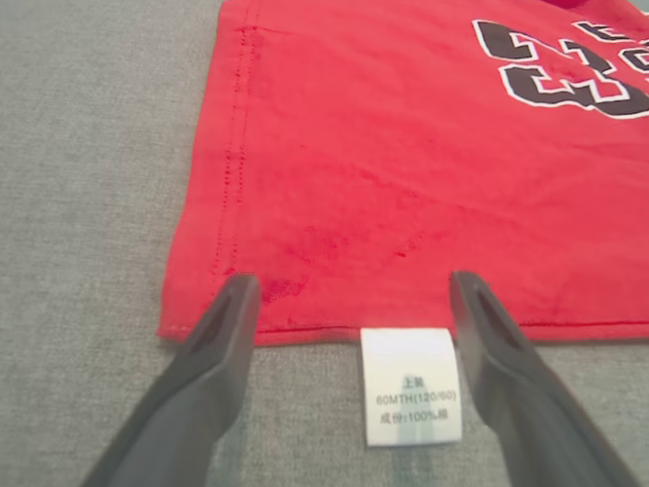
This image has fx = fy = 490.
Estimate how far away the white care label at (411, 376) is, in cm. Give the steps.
Real size ≈ 3.0 cm
Endpoints: (409, 329), (415, 444)
Size in the image = √((415 − 409)² + (444 − 329)²) = 115 px
Depth = focal length × real size / size in the image = 490 × 3.0 / 115 = 12.8 cm
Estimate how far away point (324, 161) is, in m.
0.182
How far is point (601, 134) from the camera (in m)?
0.220
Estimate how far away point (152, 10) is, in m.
0.258
